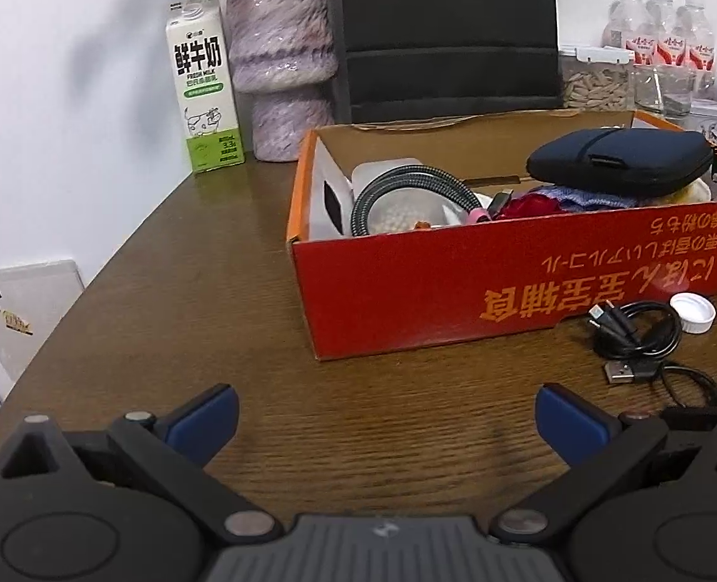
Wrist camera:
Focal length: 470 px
- distance camera the spot at column 295, row 272
Spell it out.
- twenty-one centimetres
- distance camera the spot at column 72, row 262
Spell it out.
- eighty centimetres
- distance camera the spot at column 40, row 443
Spell it out.
- eight centimetres
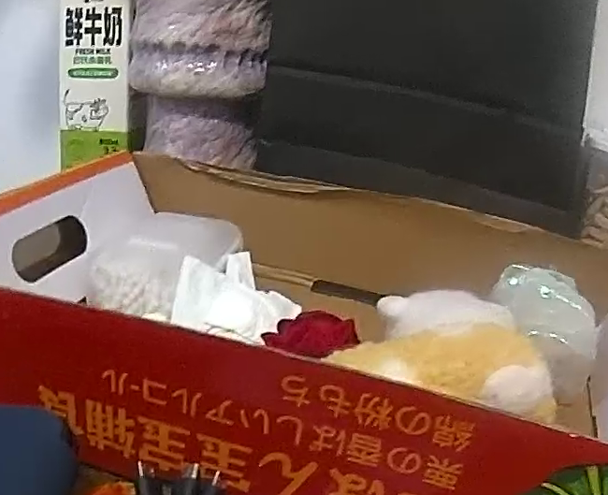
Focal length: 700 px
- distance camera the spot at column 429, row 30
Spell it out.
- fifty-two centimetres
- distance camera the spot at column 382, row 309
Spell it out.
- thirty-two centimetres
- distance camera the spot at column 398, row 332
Spell it out.
- thirty-one centimetres
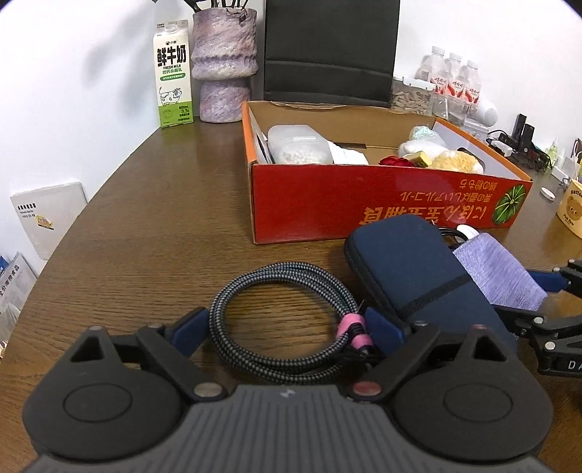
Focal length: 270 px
- distance camera the spot at column 217, row 169
Spell it out.
- thirty-three centimetres
- distance camera the spot at column 223, row 410
Spell it out.
- five centimetres
- distance camera the spot at column 131, row 44
Spell it out.
- forty-three centimetres
